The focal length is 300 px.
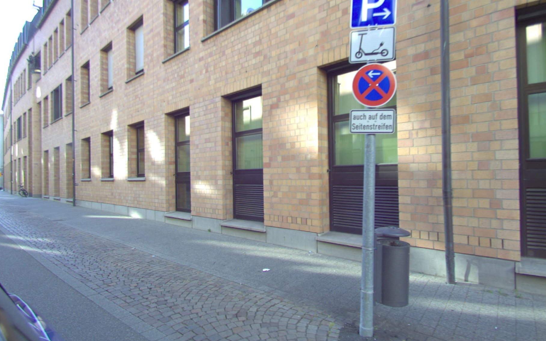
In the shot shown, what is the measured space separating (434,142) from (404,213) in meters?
1.15

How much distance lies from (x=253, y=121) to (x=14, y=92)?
117 ft

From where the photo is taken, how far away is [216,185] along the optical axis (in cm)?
790

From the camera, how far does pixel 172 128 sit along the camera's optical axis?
32.7ft

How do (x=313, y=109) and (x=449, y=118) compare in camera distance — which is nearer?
(x=449, y=118)

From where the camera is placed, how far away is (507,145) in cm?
378

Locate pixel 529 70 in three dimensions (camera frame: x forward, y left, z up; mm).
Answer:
(3900, -3344, 1273)

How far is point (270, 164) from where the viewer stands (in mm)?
6552

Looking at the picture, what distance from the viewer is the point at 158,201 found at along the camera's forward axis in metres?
10.1

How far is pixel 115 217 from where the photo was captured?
38.4ft

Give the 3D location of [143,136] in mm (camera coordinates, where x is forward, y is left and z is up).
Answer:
(10648, 4565, 1187)

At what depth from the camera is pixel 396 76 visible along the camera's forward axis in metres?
2.82

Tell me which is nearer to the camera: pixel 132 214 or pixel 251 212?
pixel 251 212

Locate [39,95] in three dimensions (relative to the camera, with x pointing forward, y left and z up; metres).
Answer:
(22.91, 17.69, 5.54)

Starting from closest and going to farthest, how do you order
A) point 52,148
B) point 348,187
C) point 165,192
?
point 348,187, point 165,192, point 52,148

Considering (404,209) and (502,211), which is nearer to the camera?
(502,211)

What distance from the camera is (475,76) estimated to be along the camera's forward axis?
13.2 ft

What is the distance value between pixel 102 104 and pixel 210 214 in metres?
9.31

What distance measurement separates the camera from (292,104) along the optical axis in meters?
6.14

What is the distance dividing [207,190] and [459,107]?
6086 millimetres

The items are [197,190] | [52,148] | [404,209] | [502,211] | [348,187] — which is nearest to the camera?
[502,211]

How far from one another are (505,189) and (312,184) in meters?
2.97

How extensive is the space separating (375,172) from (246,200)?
11.6 feet
